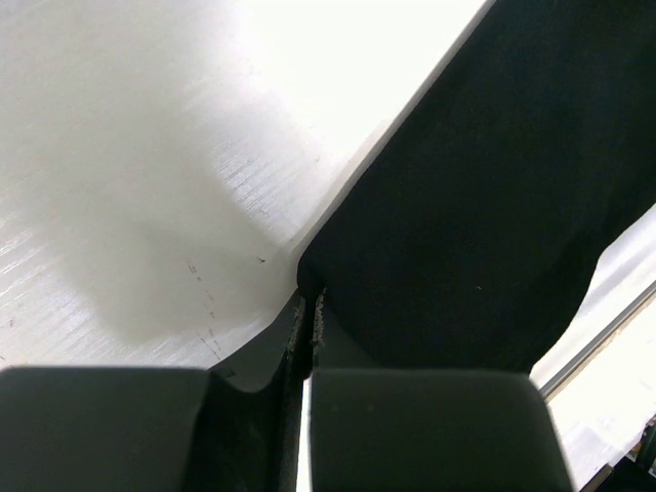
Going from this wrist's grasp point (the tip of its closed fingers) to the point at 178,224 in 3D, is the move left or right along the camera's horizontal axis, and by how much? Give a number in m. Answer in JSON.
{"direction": "left", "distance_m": 0.036}

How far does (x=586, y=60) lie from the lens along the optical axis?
0.494ft

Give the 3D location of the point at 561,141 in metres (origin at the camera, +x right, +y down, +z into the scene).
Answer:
(0.096, -0.044, 0.165)

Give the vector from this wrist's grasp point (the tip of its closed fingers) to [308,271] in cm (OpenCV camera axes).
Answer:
(-0.1, -0.9, -0.7)

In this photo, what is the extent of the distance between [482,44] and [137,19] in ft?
0.335

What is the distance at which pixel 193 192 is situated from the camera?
110 millimetres

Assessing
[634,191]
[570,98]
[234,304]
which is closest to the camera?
[234,304]

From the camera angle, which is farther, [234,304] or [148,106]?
[234,304]

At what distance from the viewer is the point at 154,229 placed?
0.110 metres

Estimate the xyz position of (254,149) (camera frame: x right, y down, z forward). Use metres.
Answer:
(-0.021, -0.028, 0.114)

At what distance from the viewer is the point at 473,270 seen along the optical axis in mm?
178

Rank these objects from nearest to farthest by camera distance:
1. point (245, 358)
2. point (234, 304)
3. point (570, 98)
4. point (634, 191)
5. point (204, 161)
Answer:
point (245, 358), point (204, 161), point (234, 304), point (570, 98), point (634, 191)

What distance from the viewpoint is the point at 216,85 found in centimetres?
10.1

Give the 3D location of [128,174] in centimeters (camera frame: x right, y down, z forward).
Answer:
(-5.0, -1.9, 10.0)

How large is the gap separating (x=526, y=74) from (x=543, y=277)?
0.111 m

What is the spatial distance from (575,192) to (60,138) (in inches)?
7.89

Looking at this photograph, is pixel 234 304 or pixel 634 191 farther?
pixel 634 191

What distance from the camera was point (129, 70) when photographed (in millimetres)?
90

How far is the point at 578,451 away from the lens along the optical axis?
0.510 m

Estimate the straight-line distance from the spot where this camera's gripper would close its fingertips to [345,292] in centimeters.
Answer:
1.3

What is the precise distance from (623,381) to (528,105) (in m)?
0.454

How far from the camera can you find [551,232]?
0.192m

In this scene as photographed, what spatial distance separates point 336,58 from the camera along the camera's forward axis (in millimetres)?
113

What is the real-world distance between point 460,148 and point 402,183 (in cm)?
2.6

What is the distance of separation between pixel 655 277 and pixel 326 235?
0.366 m

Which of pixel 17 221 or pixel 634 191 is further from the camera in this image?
pixel 634 191

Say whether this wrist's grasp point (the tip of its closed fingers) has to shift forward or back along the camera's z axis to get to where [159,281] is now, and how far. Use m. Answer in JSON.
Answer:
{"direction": "back", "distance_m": 0.032}
